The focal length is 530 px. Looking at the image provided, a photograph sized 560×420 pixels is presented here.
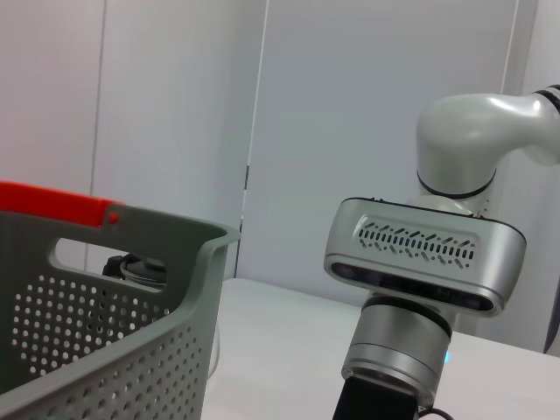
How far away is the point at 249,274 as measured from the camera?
38.28 inches

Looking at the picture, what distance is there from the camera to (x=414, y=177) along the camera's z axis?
0.865 metres

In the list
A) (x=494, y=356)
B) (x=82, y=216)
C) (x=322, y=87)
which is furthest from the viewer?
(x=322, y=87)

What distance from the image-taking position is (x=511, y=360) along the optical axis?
73.8 centimetres

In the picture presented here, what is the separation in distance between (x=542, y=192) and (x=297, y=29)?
479 millimetres

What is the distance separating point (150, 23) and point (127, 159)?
16.4 cm

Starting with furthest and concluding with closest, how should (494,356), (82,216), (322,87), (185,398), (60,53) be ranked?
(322,87) > (494,356) > (60,53) > (82,216) > (185,398)

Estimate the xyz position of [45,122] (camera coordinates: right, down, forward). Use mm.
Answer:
(-220, -87, 521)

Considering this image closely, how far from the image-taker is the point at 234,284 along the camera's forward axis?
3.015 ft

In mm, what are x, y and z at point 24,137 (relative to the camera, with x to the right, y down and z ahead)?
(-232, -70, 501)

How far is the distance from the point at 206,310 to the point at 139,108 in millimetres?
380

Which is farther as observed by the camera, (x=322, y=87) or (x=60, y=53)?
(x=322, y=87)

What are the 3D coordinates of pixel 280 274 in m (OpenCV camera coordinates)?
(0.012, 0.110, 0.954)

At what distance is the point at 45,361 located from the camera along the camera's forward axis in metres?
0.454

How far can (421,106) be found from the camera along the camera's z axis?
2.793 ft

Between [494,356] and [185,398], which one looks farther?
[494,356]

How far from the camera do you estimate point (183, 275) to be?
0.407 metres

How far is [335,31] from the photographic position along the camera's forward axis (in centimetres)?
88.1

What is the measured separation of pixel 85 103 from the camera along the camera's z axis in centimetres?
56.3

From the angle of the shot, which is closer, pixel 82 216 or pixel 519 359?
pixel 82 216

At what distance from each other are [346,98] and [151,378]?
2.257 feet

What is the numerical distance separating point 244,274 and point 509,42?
574mm

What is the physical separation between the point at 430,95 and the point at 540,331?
0.433 meters
